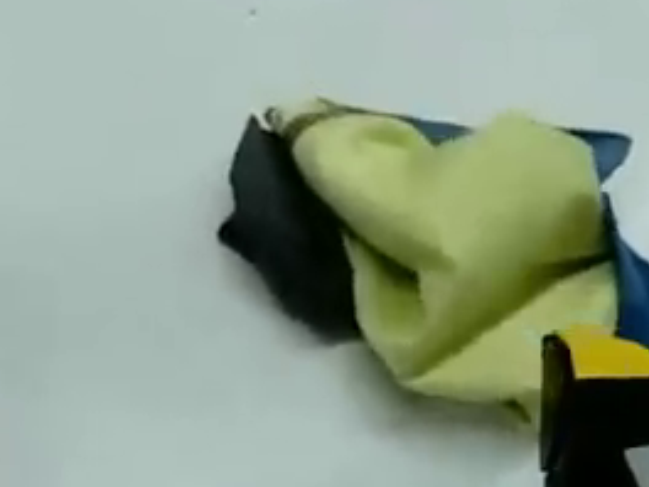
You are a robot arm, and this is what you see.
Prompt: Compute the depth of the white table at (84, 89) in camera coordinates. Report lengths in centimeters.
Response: 35.2 cm

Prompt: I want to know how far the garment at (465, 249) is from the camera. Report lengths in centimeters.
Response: 19.7 cm

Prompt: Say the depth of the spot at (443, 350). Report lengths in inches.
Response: 8.1 in

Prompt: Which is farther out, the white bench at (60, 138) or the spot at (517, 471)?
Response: the white bench at (60, 138)

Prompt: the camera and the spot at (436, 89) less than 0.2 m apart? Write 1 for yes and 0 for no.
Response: 0

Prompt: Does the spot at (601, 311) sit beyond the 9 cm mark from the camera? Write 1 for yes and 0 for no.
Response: 1

